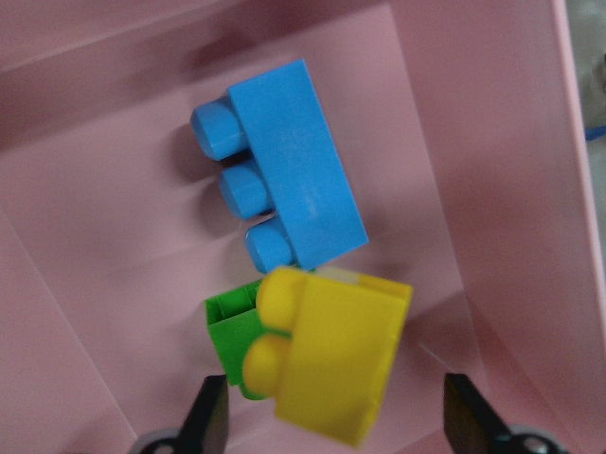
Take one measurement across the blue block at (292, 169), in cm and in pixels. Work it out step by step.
Real size: about 5.9 cm
Opposite edges: (224, 196), (336, 152)
Apparent size = sqrt((336 - 224)^2 + (196 - 152)^2) = 120 px
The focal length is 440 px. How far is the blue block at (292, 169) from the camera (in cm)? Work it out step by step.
Depth = focal length * real size / apparent size = 440 * 5.9 / 120 = 21.6 cm
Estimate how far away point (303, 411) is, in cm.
14.9
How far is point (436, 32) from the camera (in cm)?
21.3
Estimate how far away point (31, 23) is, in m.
0.17
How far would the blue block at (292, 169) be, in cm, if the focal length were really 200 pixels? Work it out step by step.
Depth = focal length * real size / apparent size = 200 * 5.9 / 120 = 9.8 cm
